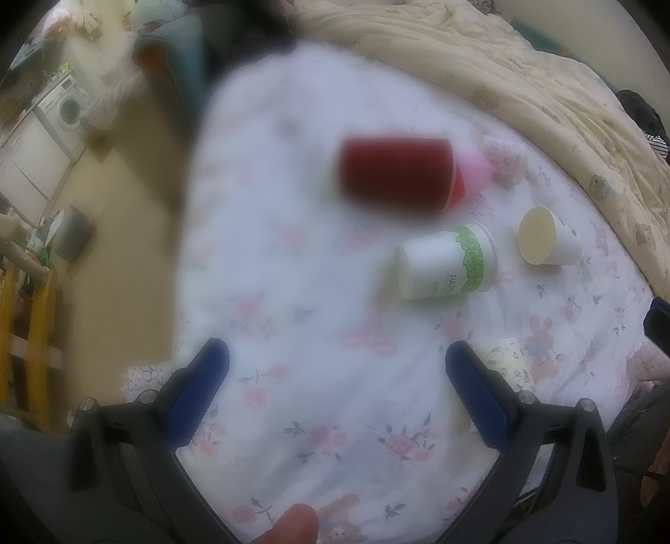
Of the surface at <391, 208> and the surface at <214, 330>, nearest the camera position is the surface at <214, 330>.
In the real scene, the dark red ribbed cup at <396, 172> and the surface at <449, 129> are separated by 24.0 centimeters, point to point.
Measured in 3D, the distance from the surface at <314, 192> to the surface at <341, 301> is 13.8 centimeters.
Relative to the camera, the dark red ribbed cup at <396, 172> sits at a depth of 24.3 centimeters.
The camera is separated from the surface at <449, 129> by 37.5 centimeters.
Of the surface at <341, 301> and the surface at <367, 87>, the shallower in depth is the surface at <341, 301>.
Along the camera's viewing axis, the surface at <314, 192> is 29.9 centimeters out.
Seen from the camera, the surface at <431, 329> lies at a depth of 23.3 centimeters.
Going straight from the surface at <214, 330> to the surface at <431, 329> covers 20.5 centimeters.
